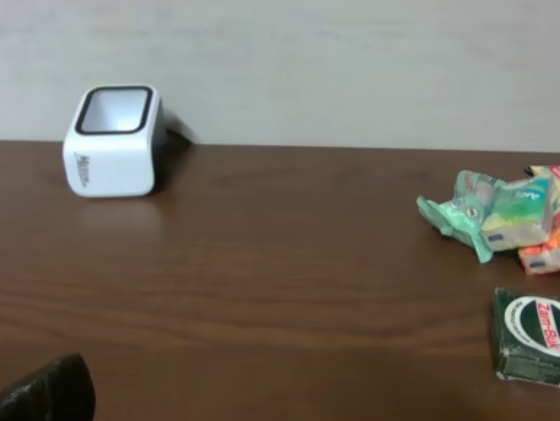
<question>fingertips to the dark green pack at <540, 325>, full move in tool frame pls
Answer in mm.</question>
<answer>144 mm to the right, then 125 mm down, then 184 mm forward</answer>
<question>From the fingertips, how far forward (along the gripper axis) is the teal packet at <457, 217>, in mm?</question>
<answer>~315 mm</answer>
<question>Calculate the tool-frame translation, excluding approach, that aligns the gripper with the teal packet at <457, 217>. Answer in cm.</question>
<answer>12.0 cm to the right, then 10.5 cm down</answer>
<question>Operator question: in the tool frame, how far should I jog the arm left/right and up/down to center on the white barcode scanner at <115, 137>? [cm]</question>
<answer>21.1 cm to the left, then 5.1 cm down</answer>
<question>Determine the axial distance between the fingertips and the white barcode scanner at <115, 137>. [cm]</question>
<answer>~38.8 cm</answer>
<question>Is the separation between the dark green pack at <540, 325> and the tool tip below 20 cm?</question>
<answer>No</answer>
